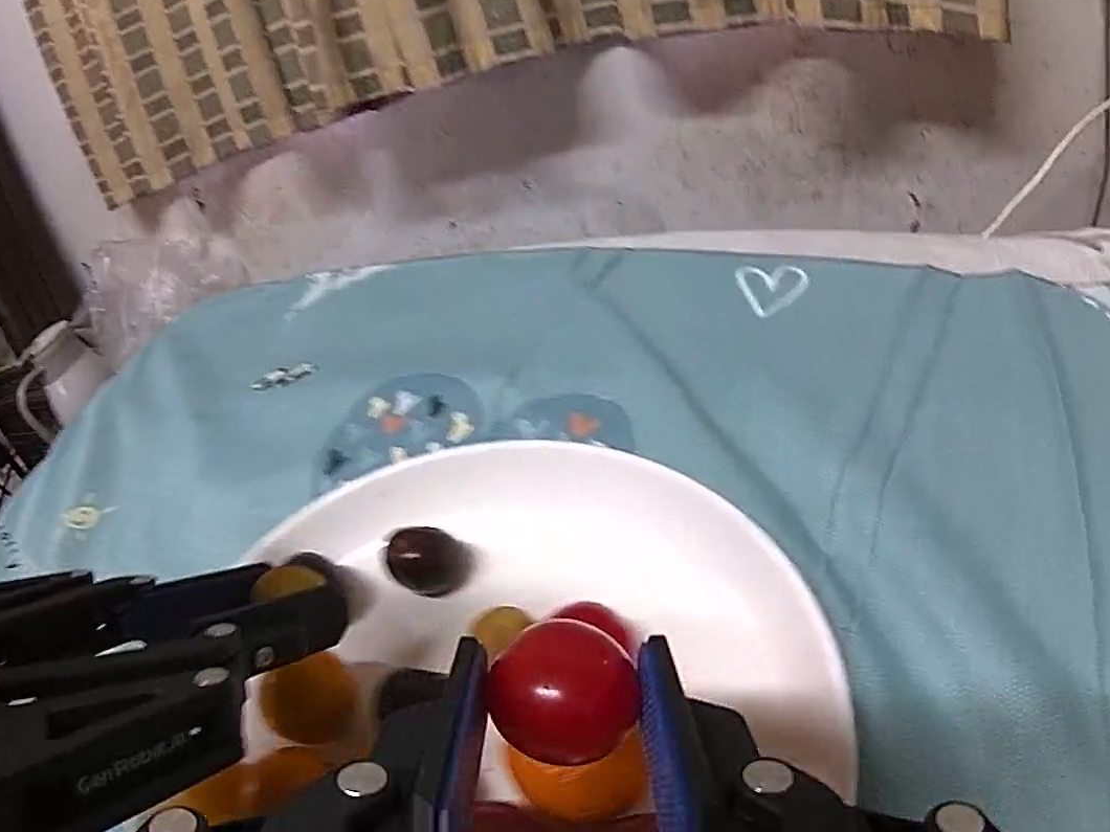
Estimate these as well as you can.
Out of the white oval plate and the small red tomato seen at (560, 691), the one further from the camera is the white oval plate.
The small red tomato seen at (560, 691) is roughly 2.7 centimeters across.
